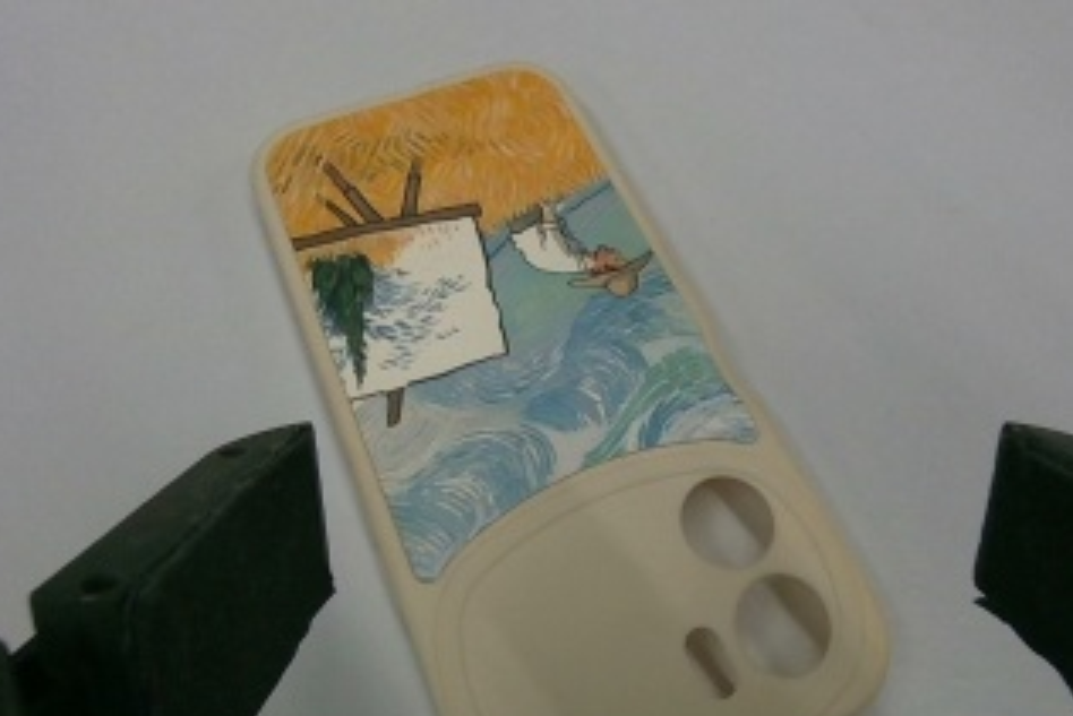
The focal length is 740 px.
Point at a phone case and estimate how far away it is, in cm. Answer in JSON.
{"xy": [548, 459], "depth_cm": 14.3}
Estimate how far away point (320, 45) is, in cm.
20.1
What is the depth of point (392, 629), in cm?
13.9
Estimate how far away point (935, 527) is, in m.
0.155
